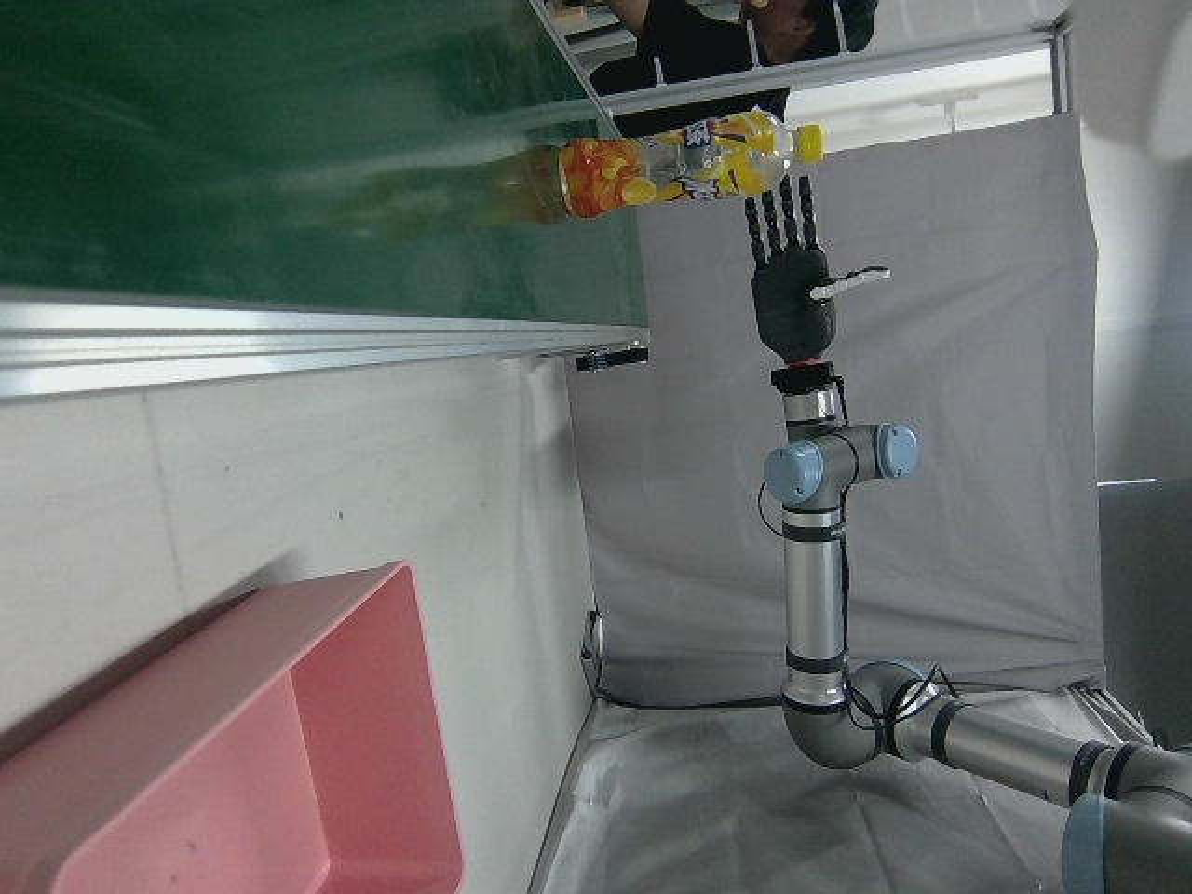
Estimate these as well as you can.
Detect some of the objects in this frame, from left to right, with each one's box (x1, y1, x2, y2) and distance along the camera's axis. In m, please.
1. pink plastic bin: [0, 564, 462, 894]; 0.595 m
2. green conveyor belt: [0, 0, 644, 326]; 0.297 m
3. plastic drink bottle: [559, 110, 823, 218]; 0.809 m

